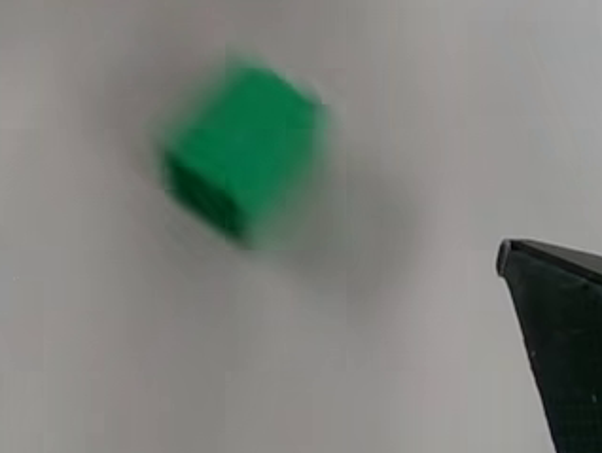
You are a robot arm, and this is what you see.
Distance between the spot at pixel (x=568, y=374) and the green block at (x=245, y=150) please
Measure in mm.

I get 121 millimeters.

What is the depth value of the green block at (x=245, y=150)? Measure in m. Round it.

0.20 meters.

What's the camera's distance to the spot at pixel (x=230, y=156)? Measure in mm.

195 millimeters, roughly.

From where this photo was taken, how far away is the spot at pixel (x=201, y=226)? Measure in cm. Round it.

22 centimeters.

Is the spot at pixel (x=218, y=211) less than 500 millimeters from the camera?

Yep.

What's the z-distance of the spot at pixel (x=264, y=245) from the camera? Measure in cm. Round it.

Depth: 22 centimeters.

